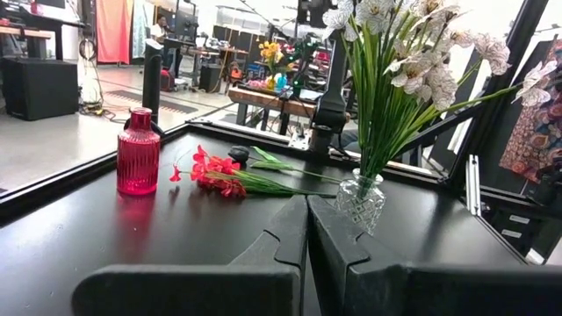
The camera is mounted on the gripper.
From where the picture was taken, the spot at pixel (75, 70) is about 318.8 cm away.
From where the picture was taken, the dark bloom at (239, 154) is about 63.4 cm away.
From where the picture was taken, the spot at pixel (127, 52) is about 533.1 cm away.
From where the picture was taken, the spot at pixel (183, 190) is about 47.5 cm away.
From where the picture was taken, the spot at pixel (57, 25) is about 336.1 cm away.
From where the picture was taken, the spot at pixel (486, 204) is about 71.7 cm away.
